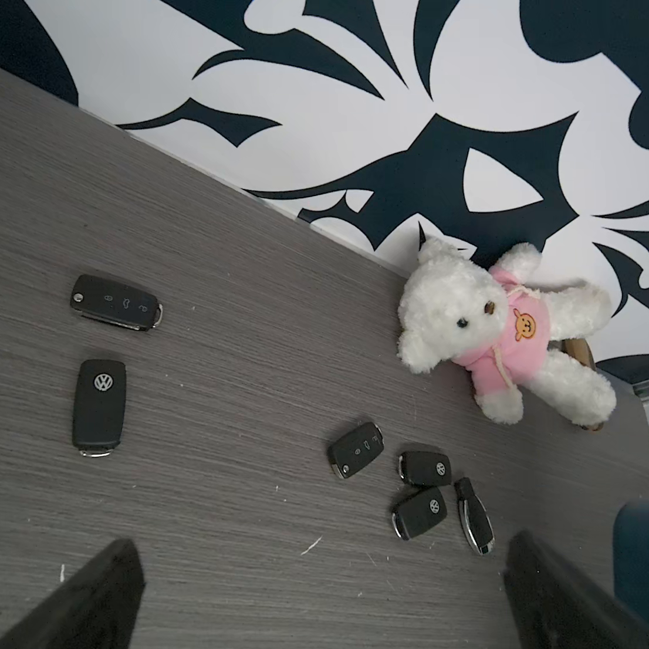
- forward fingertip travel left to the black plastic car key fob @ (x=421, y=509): 0.228 m.
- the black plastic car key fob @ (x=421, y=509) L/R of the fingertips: Right.
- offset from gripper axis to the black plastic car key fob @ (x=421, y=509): Right 0.108 m and down 0.242 m.
